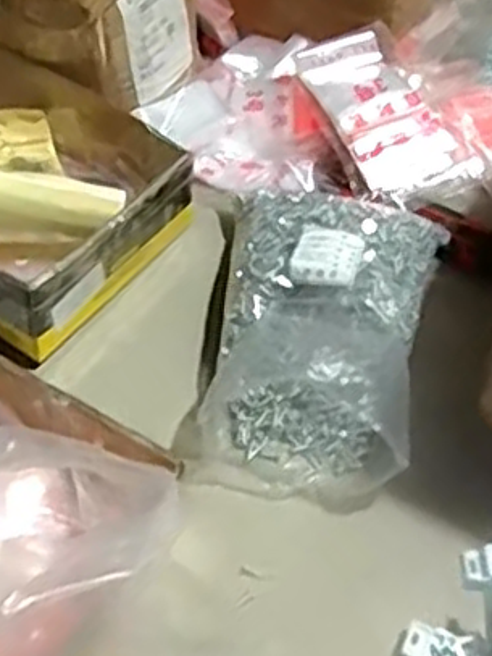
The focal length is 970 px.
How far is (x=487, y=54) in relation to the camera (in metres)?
0.812

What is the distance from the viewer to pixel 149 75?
767 mm

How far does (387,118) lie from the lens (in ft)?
2.455

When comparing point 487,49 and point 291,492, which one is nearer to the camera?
point 291,492

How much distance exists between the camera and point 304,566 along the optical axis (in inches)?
23.64

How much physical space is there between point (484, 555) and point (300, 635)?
11.6cm

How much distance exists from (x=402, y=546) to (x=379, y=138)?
30.8cm

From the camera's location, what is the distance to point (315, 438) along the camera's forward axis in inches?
25.14

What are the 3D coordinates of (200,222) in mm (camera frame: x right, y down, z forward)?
(-35, -82, 745)

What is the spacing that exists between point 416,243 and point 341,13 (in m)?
0.257

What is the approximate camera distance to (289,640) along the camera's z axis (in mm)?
574

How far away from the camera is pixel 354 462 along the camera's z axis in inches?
24.85

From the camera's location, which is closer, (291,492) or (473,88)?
(291,492)

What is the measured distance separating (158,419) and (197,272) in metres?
0.126

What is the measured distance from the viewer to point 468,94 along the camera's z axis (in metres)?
0.808

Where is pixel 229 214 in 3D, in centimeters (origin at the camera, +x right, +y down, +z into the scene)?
(-1.3, -8.9, 75.7)

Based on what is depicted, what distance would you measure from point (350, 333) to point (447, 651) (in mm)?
194

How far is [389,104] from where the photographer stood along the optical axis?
75.3 centimetres

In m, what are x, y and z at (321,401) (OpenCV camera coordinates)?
(0.049, 0.045, 0.638)

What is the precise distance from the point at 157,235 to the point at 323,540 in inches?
9.49
